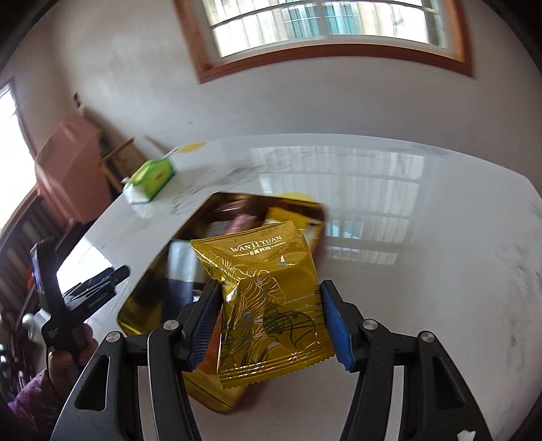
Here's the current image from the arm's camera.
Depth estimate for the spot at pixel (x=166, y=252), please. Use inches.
9.5 in.
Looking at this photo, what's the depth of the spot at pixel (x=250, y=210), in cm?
29.0 cm.
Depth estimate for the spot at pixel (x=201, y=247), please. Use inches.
4.8 in.
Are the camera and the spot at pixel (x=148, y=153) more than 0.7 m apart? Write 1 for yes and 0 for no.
1
